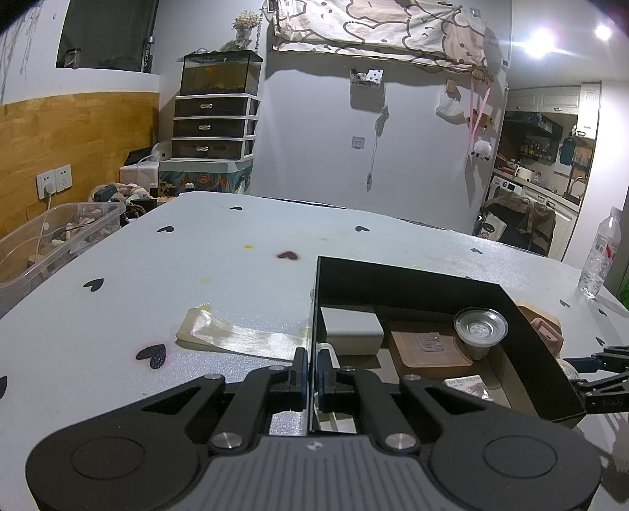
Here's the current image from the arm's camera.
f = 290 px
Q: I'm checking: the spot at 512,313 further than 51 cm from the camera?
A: Nope
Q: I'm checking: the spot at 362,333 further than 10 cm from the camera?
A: Yep
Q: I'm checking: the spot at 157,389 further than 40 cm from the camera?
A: Nope
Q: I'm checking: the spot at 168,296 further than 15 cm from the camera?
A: Yep
